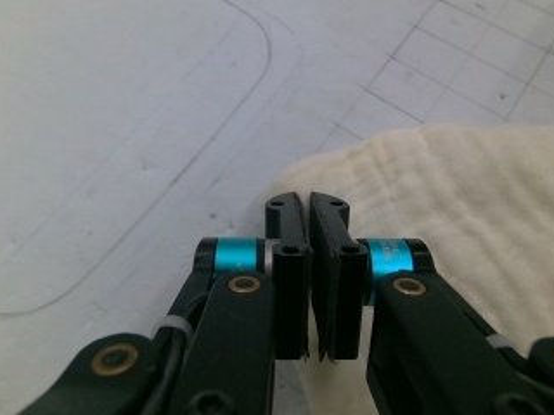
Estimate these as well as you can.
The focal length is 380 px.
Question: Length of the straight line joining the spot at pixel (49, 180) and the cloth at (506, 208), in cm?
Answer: That's roughly 15.6 centimetres.

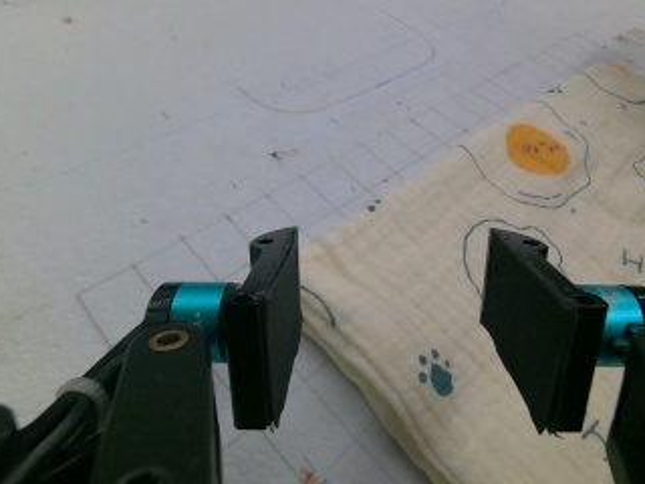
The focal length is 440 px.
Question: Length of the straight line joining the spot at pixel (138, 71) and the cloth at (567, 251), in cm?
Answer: That's roughly 23.0 centimetres.

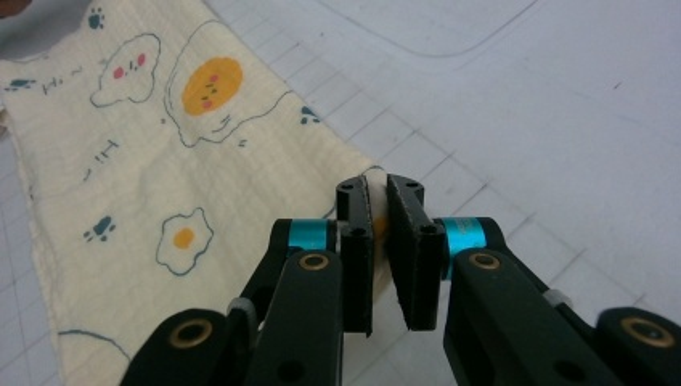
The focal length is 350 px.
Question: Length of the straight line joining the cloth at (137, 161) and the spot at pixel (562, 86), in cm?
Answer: That's roughly 21.0 centimetres.

